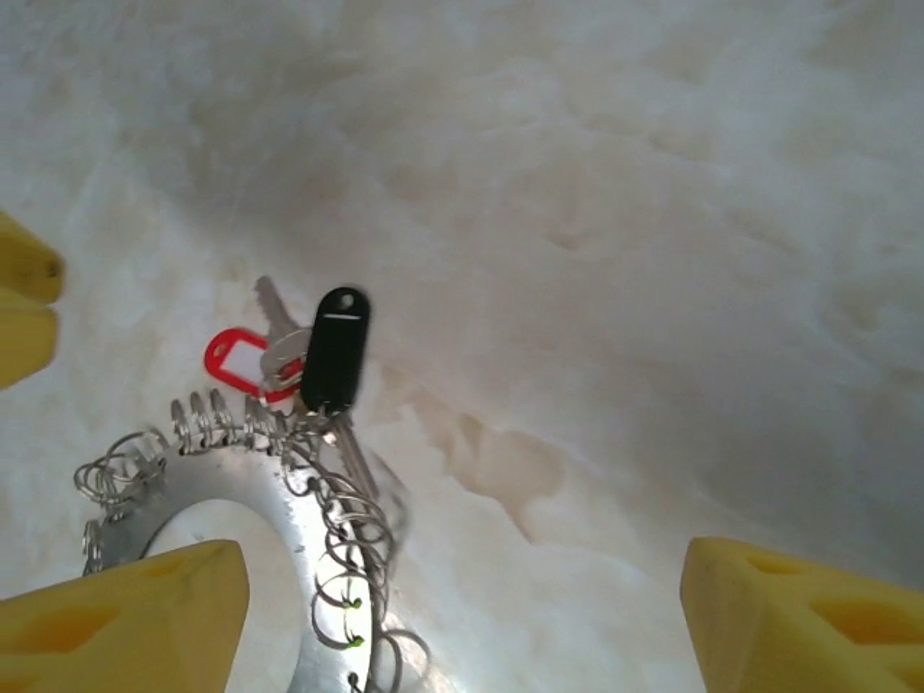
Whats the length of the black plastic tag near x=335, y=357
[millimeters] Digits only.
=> 48
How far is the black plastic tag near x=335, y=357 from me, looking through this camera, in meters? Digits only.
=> 0.210
